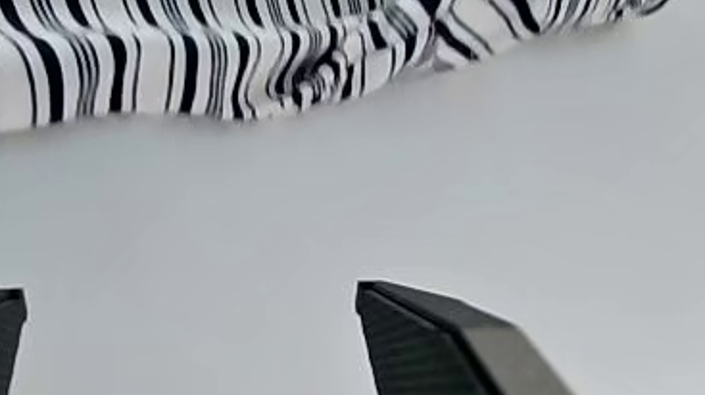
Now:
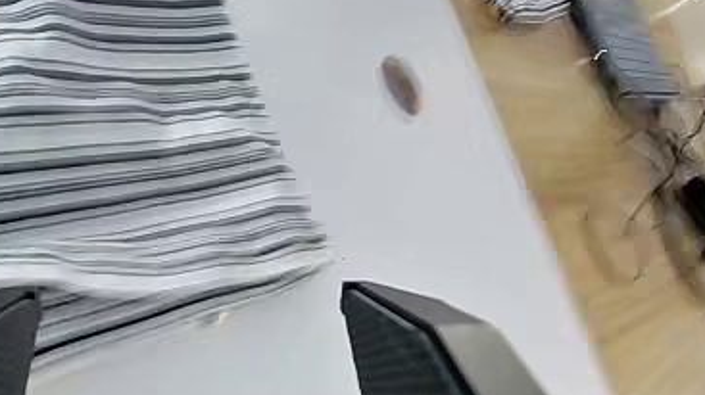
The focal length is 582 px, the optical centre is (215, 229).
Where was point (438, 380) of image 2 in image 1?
on the gripper
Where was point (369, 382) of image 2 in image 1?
on the gripper
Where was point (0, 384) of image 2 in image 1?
on the gripper
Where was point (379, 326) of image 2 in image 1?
on the gripper
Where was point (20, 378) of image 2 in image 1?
on the gripper
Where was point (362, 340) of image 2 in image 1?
on the gripper
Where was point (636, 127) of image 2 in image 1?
out of view
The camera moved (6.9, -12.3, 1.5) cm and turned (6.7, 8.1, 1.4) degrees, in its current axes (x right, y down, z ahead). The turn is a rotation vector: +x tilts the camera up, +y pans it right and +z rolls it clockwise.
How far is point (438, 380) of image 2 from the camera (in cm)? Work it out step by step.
In image 1: it moves with the camera, so can't triangulate
Estimated depth ≈ 6.8 cm
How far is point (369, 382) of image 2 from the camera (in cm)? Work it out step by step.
In image 1: it moves with the camera, so can't triangulate
Estimated depth ≈ 9.3 cm
